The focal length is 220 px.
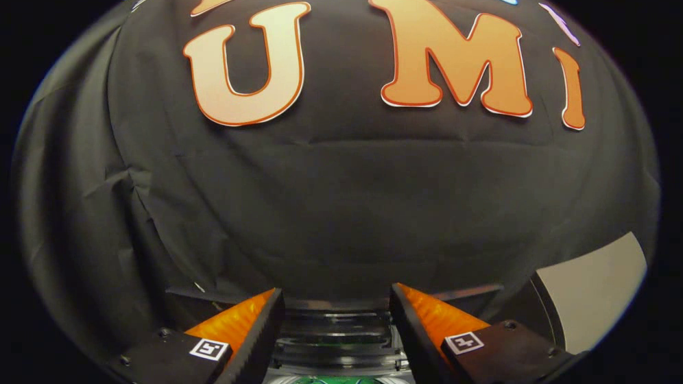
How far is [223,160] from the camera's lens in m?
0.47

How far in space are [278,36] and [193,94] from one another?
0.25m

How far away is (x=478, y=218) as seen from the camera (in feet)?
1.61

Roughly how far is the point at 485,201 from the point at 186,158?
2.545 feet

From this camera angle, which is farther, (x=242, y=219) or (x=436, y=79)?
(x=242, y=219)

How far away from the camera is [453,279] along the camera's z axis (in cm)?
59.8

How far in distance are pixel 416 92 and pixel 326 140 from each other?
8.37 inches

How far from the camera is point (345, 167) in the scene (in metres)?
0.45

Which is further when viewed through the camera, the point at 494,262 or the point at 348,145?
the point at 494,262

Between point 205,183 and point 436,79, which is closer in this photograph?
point 436,79

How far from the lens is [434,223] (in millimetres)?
505

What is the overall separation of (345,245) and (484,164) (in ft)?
1.36

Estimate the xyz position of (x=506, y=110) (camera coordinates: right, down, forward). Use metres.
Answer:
(0.370, -0.211, 0.354)

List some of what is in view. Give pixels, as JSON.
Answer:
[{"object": "raised lid", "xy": [337, 328]}, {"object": "pale grey panel", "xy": [597, 289]}]

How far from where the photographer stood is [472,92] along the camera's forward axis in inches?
13.72

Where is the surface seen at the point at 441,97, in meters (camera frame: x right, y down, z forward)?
(0.198, -0.215, 0.364)

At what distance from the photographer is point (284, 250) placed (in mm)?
589

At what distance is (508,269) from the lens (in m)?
0.57
